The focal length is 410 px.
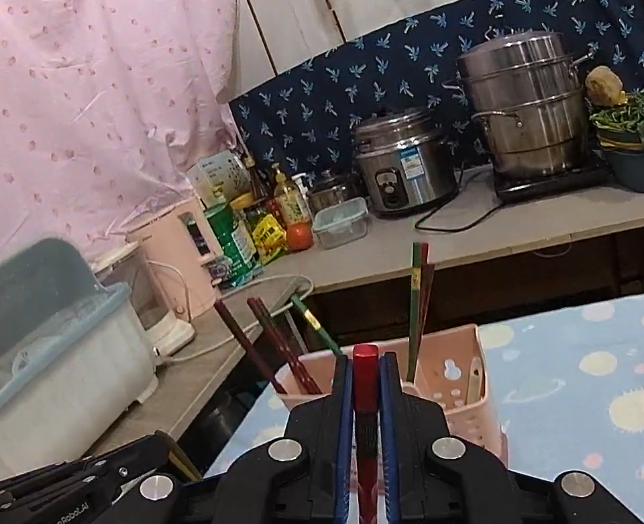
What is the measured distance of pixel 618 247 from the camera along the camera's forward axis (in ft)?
2.391

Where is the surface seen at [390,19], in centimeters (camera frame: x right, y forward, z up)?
(20.6, 119.9, 80.5)

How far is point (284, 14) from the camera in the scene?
1.309 metres

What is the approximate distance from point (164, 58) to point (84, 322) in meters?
0.944

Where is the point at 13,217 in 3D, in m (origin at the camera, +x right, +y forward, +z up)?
(-0.646, 0.686, 0.092)

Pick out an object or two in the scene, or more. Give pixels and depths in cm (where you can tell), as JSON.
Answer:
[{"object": "holder", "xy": [456, 386], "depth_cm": 36.9}, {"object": "red chopstick", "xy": [367, 520]}]

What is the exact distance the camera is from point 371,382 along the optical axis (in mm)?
111

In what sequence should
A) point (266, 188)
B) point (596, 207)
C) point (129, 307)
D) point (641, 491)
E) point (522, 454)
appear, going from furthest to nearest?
point (266, 188) → point (596, 207) → point (129, 307) → point (522, 454) → point (641, 491)

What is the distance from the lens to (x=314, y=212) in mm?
1345

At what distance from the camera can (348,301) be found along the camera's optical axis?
1.021 m

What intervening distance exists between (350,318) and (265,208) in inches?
17.58

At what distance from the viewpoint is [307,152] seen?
1435 millimetres

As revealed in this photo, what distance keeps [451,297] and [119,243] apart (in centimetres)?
80.5

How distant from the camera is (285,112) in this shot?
1378mm

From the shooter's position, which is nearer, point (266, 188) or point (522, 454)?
point (522, 454)

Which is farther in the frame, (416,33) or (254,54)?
(254,54)

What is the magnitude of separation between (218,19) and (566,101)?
115.9cm

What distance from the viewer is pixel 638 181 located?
0.655 m
